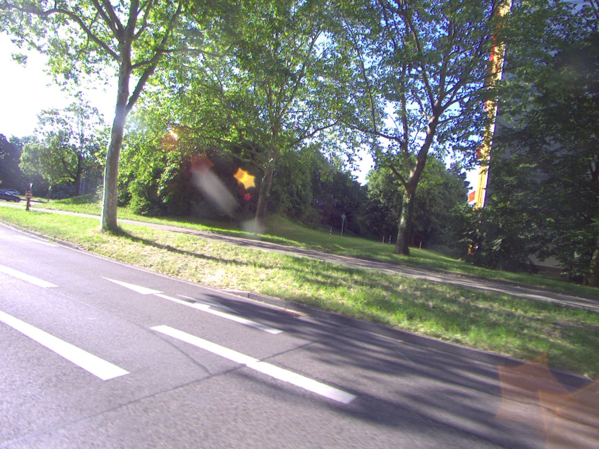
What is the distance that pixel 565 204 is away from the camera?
1470cm

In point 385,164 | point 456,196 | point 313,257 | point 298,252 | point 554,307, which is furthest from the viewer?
point 456,196

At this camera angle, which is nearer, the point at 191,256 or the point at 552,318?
the point at 552,318

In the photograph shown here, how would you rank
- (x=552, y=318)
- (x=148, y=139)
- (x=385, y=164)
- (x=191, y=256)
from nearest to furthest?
(x=552, y=318), (x=191, y=256), (x=385, y=164), (x=148, y=139)

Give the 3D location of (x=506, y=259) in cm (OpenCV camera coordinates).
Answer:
(943, 156, 1685)

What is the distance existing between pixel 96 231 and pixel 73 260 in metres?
5.54

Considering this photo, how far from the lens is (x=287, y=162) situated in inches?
1080

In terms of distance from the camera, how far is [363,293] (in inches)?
346

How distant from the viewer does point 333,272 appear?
1080 cm

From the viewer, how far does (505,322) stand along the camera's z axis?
24.1 feet

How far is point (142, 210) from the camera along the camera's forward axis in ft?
92.6

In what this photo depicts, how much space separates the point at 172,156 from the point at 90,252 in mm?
13225

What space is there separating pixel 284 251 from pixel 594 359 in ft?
36.4

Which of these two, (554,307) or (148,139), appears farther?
(148,139)

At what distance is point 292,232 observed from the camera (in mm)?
29766

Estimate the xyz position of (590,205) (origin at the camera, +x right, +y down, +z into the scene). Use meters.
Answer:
(11.65, -0.71, 14.92)

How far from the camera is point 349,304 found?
304 inches

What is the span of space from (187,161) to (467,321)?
28.4 meters

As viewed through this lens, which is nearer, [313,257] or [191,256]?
[191,256]

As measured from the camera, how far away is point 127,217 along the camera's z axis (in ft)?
89.5

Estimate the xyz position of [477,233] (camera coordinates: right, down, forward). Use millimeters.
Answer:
(8713, 441, 18122)

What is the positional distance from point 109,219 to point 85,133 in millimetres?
35915

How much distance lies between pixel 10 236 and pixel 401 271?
47.0 ft
